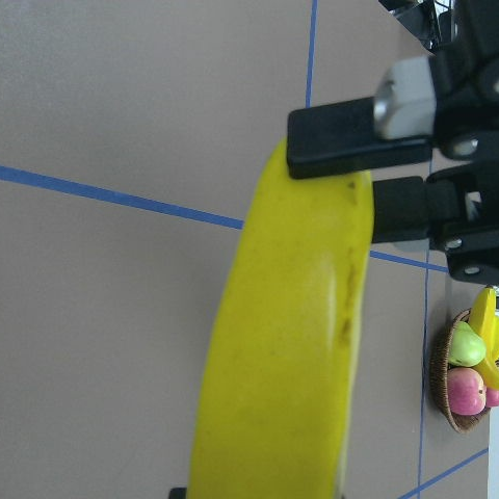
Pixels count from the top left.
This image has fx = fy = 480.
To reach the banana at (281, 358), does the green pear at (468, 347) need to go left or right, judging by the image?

left

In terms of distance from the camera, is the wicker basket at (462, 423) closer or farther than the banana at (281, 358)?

farther

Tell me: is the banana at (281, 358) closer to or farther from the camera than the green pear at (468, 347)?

closer

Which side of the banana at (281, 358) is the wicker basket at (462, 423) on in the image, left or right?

right

